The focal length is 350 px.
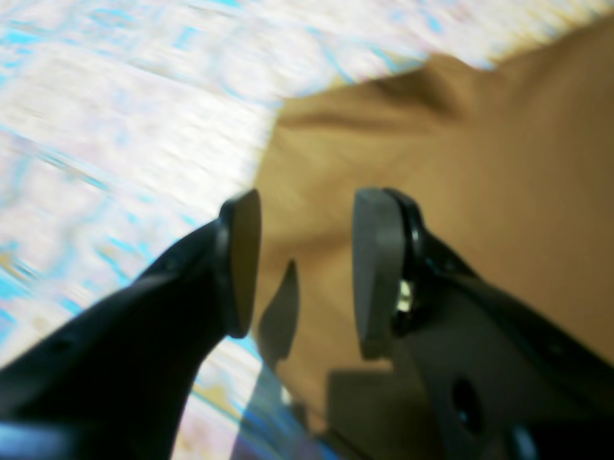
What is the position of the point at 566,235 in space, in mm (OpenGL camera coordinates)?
(128, -3, -166)

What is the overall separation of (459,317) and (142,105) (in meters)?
0.273

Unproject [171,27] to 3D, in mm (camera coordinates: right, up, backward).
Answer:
(-114, 172, -298)

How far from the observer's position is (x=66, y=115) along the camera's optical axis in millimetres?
281

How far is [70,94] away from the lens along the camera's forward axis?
291 mm

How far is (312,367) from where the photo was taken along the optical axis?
169 mm

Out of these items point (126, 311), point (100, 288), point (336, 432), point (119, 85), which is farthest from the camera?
point (119, 85)

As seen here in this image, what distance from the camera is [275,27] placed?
267 mm

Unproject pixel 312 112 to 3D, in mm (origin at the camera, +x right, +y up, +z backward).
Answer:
(4, 76, -225)

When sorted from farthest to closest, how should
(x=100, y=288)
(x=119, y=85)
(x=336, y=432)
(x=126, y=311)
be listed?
(x=119, y=85) > (x=100, y=288) > (x=336, y=432) > (x=126, y=311)

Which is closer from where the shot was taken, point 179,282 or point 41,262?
point 179,282

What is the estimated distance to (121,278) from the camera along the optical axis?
0.688 feet

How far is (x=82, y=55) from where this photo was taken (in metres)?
0.310

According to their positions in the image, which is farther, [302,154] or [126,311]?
[302,154]

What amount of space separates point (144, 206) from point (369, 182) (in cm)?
14.4

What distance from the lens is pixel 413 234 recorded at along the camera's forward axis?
87 millimetres

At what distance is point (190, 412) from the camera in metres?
0.172

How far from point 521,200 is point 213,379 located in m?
0.183

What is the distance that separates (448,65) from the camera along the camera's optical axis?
217 millimetres

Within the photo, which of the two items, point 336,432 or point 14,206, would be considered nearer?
point 336,432

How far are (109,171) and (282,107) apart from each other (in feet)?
0.421

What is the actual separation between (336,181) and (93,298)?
0.159m

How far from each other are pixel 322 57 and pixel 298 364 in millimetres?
201
